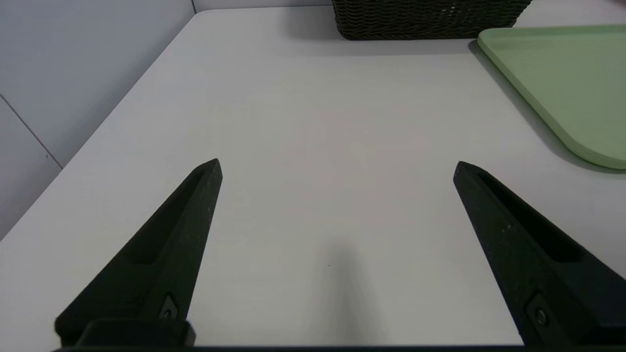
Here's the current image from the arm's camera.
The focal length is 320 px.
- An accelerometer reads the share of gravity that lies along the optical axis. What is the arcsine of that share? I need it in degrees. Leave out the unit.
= 44
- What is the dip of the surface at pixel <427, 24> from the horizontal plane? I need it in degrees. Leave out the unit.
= 73
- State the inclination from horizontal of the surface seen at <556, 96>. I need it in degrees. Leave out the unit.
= 0
